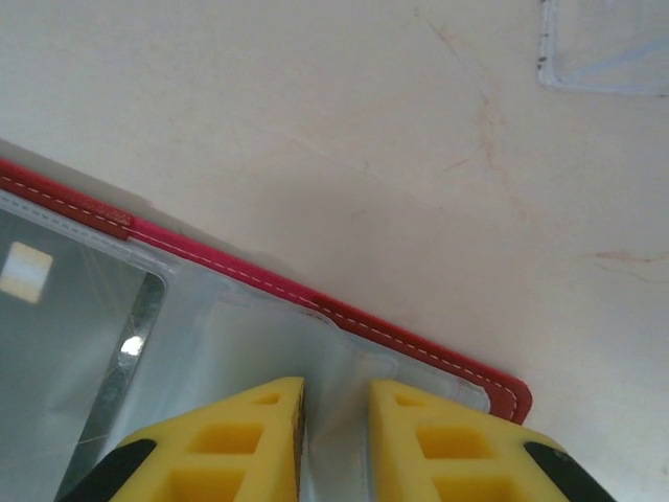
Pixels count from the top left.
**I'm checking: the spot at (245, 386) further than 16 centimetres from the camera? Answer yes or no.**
no

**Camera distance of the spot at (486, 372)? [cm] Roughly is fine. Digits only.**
10

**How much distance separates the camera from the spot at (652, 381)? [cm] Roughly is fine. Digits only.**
10

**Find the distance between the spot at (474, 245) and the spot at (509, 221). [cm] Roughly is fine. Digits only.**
1

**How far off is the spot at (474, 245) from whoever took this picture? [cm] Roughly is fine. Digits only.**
10

